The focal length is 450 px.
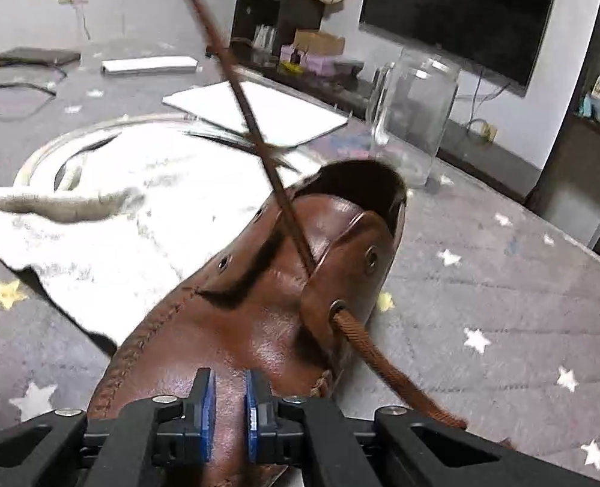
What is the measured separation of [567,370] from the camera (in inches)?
11.88

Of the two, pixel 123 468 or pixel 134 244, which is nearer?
pixel 123 468

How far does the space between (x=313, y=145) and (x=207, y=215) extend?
0.219m

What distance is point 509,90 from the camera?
6.732 ft

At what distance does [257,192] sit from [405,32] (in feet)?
7.521

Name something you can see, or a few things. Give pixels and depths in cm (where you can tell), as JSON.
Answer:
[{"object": "brown leather shoe", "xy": [264, 314], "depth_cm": 18.1}, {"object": "dark wallet", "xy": [36, 57], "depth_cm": 62.1}, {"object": "white sheet", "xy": [294, 116], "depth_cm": 56.7}, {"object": "white cloth", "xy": [114, 236], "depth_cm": 29.2}, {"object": "glass jar", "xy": [414, 110]}]

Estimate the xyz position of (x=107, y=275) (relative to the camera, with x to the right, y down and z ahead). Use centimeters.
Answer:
(-11.8, 1.9, 25.9)

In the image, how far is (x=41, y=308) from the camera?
235mm

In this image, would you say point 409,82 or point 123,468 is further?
point 409,82

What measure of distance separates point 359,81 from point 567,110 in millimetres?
1259

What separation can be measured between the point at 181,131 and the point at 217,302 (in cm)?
33.6

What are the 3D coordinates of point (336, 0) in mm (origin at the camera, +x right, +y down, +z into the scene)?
(258, -1449, 2404)

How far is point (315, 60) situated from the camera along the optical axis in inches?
93.04

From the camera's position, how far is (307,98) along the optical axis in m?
0.687

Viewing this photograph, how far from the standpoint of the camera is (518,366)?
0.294 m

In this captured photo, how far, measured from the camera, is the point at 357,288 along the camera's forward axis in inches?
7.79

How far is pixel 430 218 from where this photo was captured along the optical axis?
434 millimetres

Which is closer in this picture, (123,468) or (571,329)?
(123,468)
